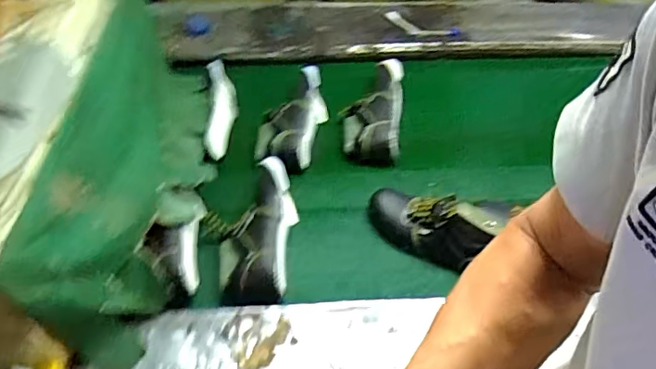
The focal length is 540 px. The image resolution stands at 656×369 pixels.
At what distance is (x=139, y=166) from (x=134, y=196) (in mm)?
65

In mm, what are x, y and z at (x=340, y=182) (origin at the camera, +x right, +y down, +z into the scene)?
(27, -5, 1172)

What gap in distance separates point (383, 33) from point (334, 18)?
145 mm

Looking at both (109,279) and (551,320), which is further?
(109,279)

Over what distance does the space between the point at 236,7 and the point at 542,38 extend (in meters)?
0.834

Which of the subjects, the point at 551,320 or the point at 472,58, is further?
the point at 472,58

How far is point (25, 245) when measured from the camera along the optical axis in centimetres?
67.6

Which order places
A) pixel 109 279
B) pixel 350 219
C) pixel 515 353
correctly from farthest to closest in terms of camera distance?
pixel 350 219 → pixel 109 279 → pixel 515 353

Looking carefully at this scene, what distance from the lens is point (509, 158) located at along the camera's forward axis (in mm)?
1233

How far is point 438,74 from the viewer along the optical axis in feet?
4.489

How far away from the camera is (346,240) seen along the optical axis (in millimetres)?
1081

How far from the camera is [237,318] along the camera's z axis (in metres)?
0.889

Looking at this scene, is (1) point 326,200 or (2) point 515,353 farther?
(1) point 326,200

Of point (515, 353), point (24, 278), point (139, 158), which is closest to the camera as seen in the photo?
point (515, 353)

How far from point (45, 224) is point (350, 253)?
547 mm

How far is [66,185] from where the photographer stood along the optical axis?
0.784 meters

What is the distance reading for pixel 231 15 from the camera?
4.782 ft

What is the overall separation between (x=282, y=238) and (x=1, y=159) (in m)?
0.461

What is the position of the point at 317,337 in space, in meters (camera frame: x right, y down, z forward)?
(-0.017, 0.245, 0.863)

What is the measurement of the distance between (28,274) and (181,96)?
61.0 cm

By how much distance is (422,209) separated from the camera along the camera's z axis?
1018 mm

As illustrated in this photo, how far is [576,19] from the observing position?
1472 mm

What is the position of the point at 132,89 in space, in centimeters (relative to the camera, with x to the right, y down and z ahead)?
(-39.1, -19.0, 107.6)
